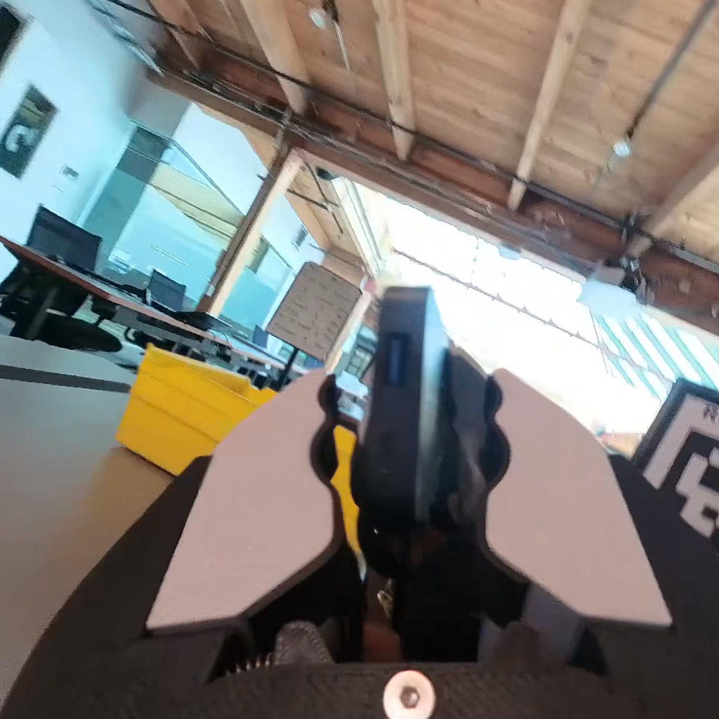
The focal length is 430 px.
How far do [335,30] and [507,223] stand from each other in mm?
2179

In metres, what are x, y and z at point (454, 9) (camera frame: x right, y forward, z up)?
(0.695, 3.125, 2.343)

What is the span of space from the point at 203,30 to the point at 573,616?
6.255 metres

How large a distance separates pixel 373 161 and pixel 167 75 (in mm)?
2499

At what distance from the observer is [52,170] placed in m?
5.013

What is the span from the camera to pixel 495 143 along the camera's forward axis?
4025 mm

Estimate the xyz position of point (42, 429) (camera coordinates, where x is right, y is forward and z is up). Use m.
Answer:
(-0.282, 0.429, -0.069)

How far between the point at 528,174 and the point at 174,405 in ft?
13.231

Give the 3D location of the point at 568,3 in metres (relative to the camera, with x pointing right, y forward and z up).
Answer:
(1.133, 2.344, 1.849)

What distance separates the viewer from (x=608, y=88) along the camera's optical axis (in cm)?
291.0

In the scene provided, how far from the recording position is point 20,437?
1.293ft

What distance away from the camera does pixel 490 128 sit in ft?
12.810

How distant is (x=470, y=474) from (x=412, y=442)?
0.029 m

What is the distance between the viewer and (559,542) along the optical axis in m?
0.065

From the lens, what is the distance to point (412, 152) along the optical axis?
4.718 metres

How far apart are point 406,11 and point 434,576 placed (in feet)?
13.641

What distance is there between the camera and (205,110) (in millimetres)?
5487

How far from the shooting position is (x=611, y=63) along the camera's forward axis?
9.017 feet
